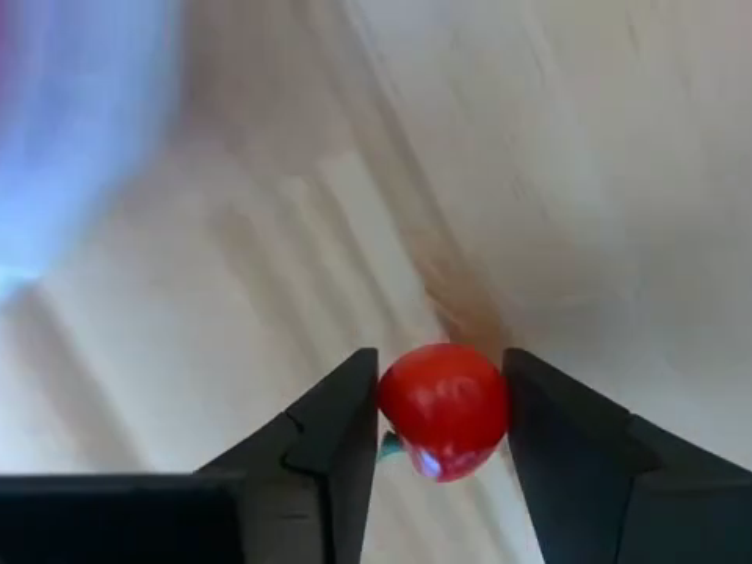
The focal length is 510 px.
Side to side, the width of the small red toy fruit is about 2.2 cm.
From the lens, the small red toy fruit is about 9.1 cm away.
